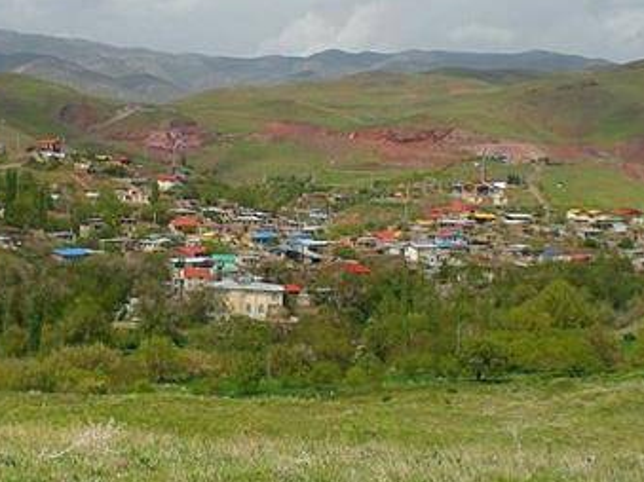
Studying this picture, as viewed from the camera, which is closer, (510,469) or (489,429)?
(510,469)

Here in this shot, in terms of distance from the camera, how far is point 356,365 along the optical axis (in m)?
47.9

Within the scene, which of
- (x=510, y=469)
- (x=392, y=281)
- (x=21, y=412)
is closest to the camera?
(x=510, y=469)

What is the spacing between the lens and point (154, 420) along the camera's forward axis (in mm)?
21364

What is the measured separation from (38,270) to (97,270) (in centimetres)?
368

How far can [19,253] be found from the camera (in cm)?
7435

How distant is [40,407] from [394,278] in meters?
48.2

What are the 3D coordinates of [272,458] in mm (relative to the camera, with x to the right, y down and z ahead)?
(-481, 2112, 10567)

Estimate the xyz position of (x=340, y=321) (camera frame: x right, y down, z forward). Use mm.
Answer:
(1023, 4437, 60082)

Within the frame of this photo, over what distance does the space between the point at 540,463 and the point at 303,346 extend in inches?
1567

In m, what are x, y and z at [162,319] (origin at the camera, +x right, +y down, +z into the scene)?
(-8.81, 4.36, 59.60)

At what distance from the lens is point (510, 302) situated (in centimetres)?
6231

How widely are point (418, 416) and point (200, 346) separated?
3133 centimetres

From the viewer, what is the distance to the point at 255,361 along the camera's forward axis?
46.0 meters

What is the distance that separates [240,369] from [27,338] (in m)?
14.2

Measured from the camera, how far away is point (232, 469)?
31.2ft

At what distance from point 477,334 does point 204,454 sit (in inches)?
1491

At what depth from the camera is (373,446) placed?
12.6 metres

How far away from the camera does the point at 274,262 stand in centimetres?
7952

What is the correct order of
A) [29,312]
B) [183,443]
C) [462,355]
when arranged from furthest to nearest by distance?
[29,312], [462,355], [183,443]

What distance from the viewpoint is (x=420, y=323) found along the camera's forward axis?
5347cm

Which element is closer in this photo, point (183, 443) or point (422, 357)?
point (183, 443)

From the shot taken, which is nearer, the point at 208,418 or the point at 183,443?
the point at 183,443
